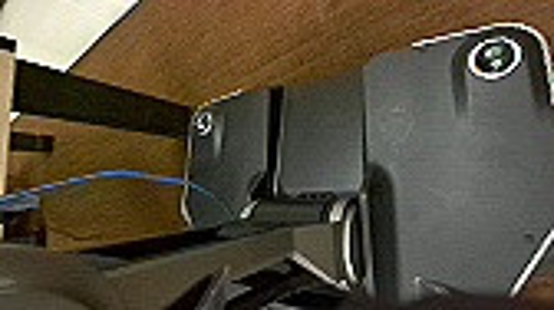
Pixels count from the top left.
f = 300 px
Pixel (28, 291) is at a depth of 11.8 cm.
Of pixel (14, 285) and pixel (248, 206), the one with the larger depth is pixel (248, 206).
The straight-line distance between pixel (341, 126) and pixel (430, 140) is 15.9 cm.
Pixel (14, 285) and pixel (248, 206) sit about 37.7 cm from each other.
